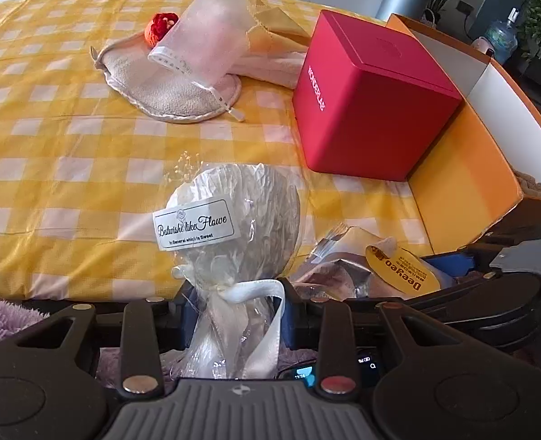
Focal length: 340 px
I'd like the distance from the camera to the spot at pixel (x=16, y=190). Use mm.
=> Approx. 219 mm
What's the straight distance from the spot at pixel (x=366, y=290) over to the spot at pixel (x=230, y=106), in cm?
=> Approx. 22.9 cm
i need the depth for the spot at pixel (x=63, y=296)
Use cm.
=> Approx. 19.4 cm
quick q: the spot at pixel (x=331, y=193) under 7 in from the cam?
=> No
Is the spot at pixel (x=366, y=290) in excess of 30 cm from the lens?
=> No
